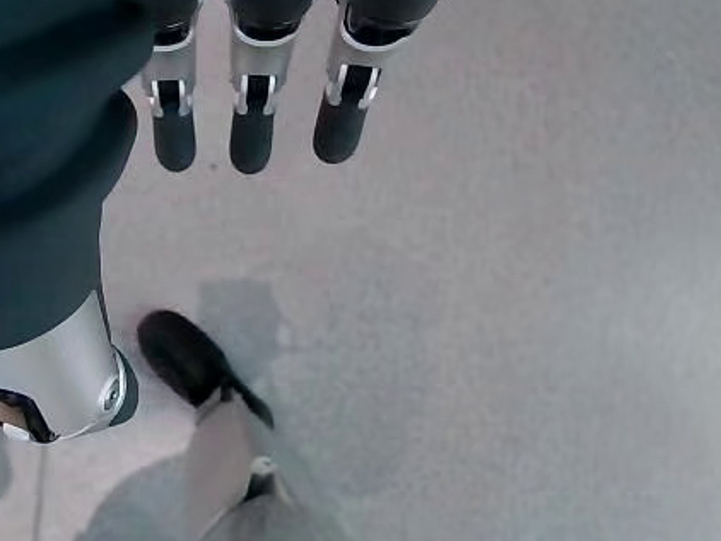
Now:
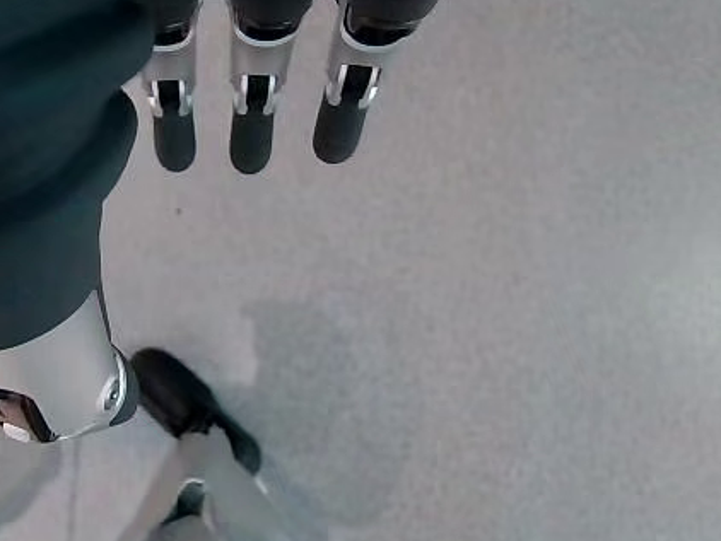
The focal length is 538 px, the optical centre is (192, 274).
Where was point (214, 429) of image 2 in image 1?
[233, 394]
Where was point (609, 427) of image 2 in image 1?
[615, 431]
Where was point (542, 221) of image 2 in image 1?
[579, 223]
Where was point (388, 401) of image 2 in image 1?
[406, 384]
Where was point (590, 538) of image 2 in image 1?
[584, 535]
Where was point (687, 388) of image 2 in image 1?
[694, 402]
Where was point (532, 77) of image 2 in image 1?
[588, 78]
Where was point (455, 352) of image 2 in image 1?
[478, 342]
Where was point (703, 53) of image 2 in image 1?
out of view
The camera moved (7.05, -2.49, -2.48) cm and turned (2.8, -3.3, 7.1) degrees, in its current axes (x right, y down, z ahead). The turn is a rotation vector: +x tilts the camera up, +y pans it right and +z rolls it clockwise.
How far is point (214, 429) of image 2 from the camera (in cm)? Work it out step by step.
Match in image 1: (233, 394)
Lens distortion: small
Without the rotation = (233, 394) rotated by (-2.8, 3.3, -7.1) degrees = (281, 415)
Shift in x = 281 − 214 = 67 px
Pixels from centre = 281 − 192 = 89 px
Depth = (focal length × move right − pixels from centre × move ahead) / shift = (538 × 7.05 − 89 × (-2.48)) / 67 = (3792.9 − (-220.72)) / 67 = 4013.62 / 67 = 59.9 cm
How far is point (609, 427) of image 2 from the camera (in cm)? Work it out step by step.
Match in image 1: (615, 431)
Lens distortion: small
Without the rotation = (615, 431) rotated by (-2.8, 3.3, -7.1) degrees = (693, 409)
Shift in x = 693 − 609 = 84 px
Pixels from centre = 693 − 192 = 501 px
Depth = (focal length × move right − pixels from centre × move ahead) / shift = (538 × 7.05 − 501 × (-2.48)) / 84 = (3792.9 − (-1242.48)) / 84 = 5035.38 / 84 = 59.9 cm
